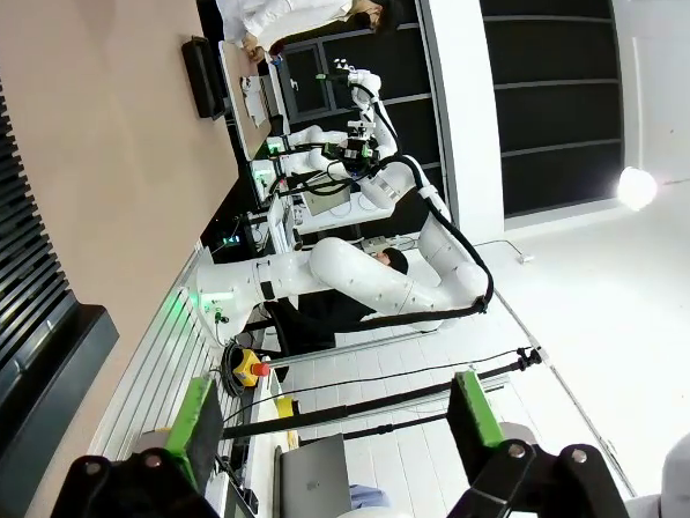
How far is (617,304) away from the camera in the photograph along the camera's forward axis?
11.913 feet

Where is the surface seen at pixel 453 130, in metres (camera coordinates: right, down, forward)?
(1.275, -1.511, 4.635)

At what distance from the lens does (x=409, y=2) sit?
163.97 inches

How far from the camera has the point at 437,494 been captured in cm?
253.1

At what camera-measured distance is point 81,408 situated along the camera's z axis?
0.274 m

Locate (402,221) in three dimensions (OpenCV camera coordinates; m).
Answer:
(0.737, -0.480, 5.285)

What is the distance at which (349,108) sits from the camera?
186.40 inches

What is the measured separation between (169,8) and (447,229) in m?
0.848

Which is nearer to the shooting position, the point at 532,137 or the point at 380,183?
the point at 380,183

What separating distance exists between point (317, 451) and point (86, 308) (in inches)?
38.21

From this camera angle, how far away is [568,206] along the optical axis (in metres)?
5.387

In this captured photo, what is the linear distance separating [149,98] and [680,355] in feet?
13.768

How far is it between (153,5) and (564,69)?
17.975 feet

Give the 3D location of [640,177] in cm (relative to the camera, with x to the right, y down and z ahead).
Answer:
(221.3, -61.6, 253.4)

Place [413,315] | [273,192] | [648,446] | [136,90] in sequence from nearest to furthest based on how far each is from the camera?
[136,90], [413,315], [273,192], [648,446]

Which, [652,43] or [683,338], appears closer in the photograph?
[683,338]

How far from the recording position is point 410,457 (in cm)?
286.8

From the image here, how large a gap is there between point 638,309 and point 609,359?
2.712 ft

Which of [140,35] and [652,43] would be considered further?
[652,43]

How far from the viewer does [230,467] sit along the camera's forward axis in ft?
2.623

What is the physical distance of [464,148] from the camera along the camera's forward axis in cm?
473.8

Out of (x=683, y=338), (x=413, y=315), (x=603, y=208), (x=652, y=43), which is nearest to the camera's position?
(x=413, y=315)

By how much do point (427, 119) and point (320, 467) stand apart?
4529 mm
